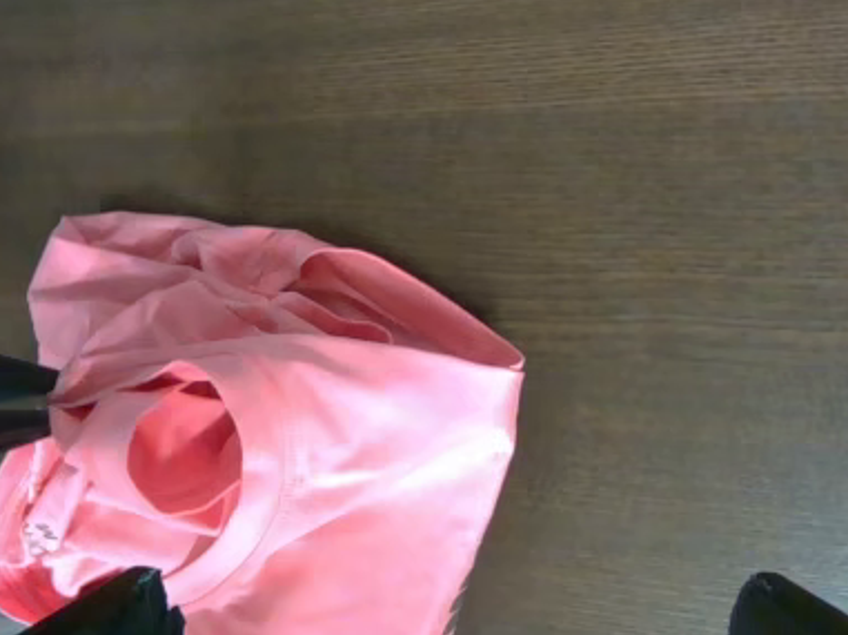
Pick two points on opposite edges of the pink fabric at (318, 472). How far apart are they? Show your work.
Physical size ≈ 17.1 cm
Endpoints: (53, 395), (485, 521)
Size in pixels = √((485 - 53)² + (521 - 395)²) = 450 px
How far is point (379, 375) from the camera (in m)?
0.263
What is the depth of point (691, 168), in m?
0.296
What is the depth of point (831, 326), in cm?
28.4
